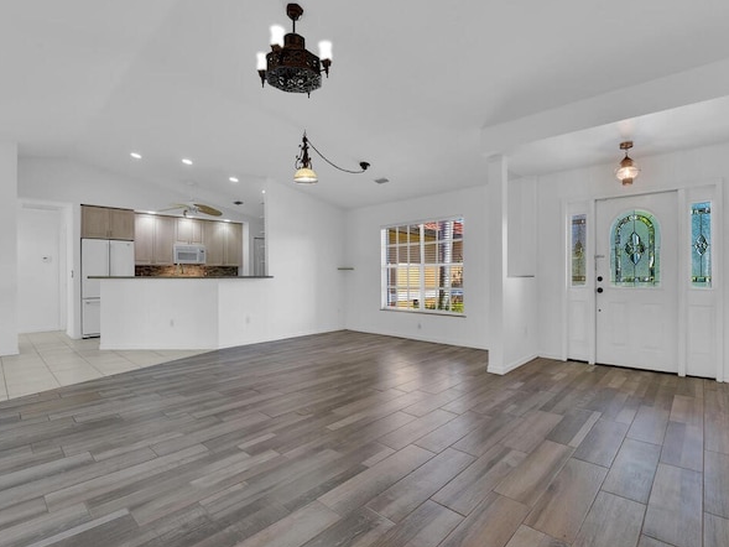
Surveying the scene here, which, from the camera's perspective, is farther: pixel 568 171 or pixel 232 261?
pixel 232 261

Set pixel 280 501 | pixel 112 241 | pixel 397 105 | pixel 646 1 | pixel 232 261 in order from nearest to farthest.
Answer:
pixel 280 501 < pixel 646 1 < pixel 397 105 < pixel 112 241 < pixel 232 261

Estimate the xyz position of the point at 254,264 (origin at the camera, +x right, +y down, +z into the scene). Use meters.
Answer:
(-2.76, -0.23, 9.32)

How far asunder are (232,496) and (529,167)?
15.7ft

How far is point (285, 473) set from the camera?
2220 mm

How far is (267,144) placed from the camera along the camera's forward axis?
5.43 meters

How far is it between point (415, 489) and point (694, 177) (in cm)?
458

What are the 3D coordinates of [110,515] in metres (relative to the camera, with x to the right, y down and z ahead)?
(-1.25, 1.19, 1.82)

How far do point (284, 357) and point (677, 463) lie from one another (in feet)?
14.2

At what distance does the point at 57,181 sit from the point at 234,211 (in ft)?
10.8

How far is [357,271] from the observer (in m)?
7.92

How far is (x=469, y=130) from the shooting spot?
4395 millimetres

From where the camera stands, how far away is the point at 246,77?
3.97 meters

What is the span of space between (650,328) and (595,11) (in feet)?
11.9

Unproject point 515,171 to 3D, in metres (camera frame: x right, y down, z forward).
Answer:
(2.01, -1.36, 5.04)

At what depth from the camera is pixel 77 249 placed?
6839mm

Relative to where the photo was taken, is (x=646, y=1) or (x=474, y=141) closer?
(x=646, y=1)

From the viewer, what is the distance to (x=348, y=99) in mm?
4072

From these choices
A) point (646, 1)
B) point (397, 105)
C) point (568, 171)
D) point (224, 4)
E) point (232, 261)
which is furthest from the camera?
point (232, 261)

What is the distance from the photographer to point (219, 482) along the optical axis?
2.13 metres

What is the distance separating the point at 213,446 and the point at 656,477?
277 centimetres

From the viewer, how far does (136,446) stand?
101 inches

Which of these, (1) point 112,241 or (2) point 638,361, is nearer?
(2) point 638,361
